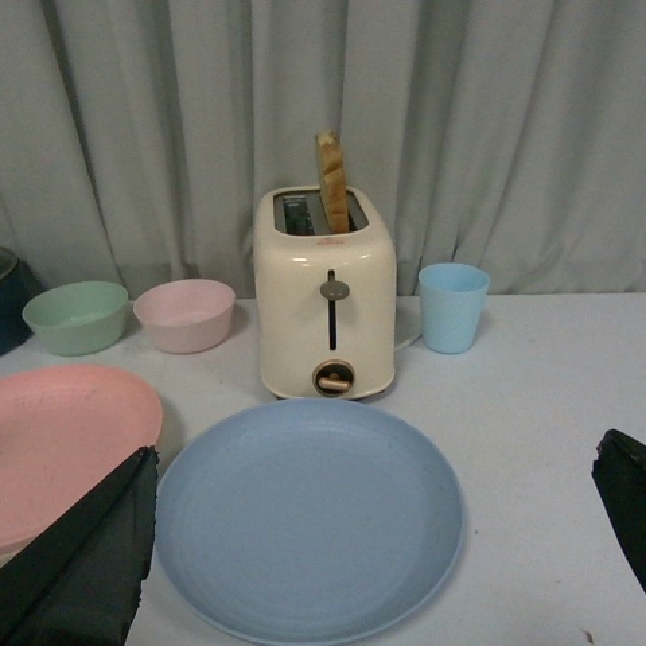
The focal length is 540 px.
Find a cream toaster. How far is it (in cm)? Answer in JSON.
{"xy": [325, 283], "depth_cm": 44.4}
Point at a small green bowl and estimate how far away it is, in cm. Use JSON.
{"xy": [85, 308], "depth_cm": 67.8}
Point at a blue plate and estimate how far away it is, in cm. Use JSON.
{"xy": [308, 517], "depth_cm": 40.5}
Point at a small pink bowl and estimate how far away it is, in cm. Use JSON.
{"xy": [166, 308], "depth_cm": 66.4}
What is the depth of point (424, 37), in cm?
55.0
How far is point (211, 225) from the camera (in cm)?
65.1
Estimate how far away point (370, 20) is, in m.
0.53
